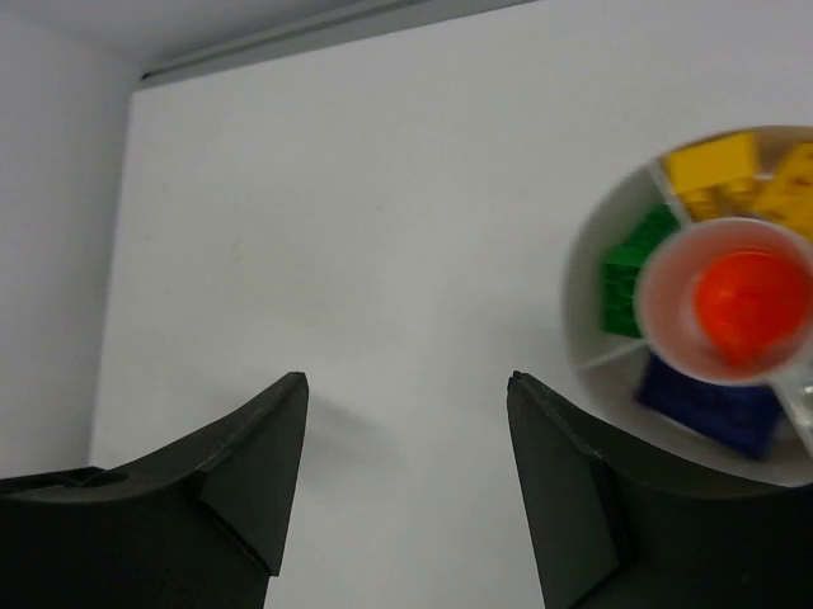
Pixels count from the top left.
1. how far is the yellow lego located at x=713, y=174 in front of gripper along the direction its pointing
10.0 centimetres.
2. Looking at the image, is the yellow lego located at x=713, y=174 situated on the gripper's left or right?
Right.
